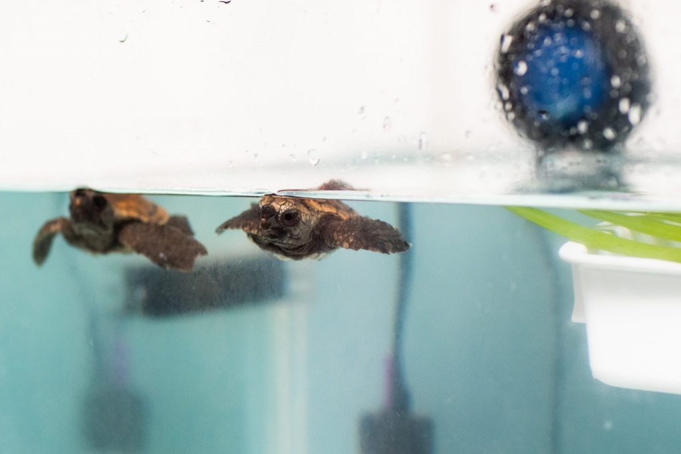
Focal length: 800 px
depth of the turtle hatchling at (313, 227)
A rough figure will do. Depth: 0.34 m.
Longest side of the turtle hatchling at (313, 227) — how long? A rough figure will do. My estimate is 0.08 m.
